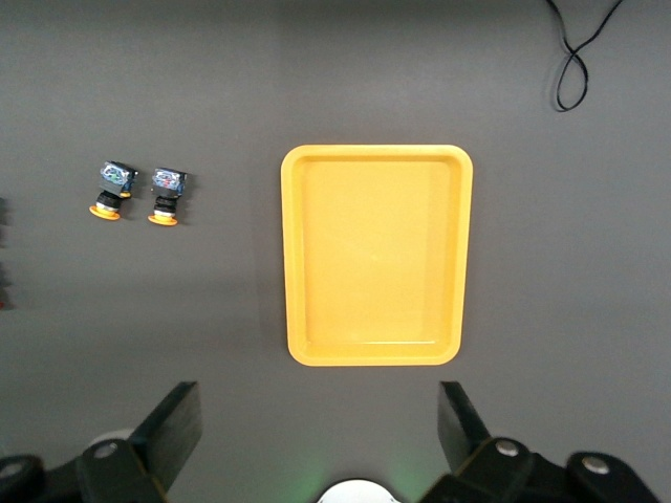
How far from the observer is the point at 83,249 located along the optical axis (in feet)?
2.033

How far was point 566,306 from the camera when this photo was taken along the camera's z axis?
25.17 inches

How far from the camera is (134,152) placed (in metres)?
0.584

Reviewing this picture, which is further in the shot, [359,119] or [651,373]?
[651,373]

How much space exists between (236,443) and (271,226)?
391 millimetres

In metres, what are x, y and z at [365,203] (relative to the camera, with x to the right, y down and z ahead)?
(0.040, -0.073, 0.598)

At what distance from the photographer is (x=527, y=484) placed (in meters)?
0.096

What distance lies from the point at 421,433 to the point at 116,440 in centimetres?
67.2

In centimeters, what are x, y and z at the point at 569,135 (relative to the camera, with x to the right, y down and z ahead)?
(33.1, -16.8, 57.5)

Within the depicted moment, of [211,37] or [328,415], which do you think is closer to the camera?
[211,37]

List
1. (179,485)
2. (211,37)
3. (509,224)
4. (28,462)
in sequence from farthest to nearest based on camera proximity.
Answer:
(179,485) → (509,224) → (211,37) → (28,462)

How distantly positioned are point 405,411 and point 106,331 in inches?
20.09

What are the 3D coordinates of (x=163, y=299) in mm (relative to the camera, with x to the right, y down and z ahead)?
(-277, 73, 639)

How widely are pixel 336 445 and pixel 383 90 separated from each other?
58.3cm

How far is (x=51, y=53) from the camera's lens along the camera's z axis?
1.812 ft

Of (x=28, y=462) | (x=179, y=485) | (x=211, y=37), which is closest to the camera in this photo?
(x=28, y=462)

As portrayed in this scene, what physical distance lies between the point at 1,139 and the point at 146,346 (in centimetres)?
36.8

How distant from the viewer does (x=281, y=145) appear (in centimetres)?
58.0

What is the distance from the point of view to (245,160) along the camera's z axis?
58.6 centimetres

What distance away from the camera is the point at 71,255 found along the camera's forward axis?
2.039ft

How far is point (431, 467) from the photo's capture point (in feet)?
2.342

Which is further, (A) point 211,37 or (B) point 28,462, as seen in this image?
(A) point 211,37

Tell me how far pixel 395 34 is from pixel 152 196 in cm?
41.6
